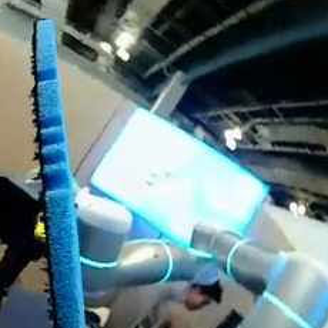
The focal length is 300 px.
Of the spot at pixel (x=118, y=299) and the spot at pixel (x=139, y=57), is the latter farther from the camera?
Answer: yes
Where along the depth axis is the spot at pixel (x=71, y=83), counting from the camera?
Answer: 2.28 meters
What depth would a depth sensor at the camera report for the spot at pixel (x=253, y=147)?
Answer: 7.20 meters
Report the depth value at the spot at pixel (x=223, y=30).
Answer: 4.66 meters
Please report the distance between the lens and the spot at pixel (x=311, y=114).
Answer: 5.14 meters
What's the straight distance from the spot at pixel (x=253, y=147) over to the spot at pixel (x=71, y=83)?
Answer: 5.70 meters
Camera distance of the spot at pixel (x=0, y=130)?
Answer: 2.13 meters
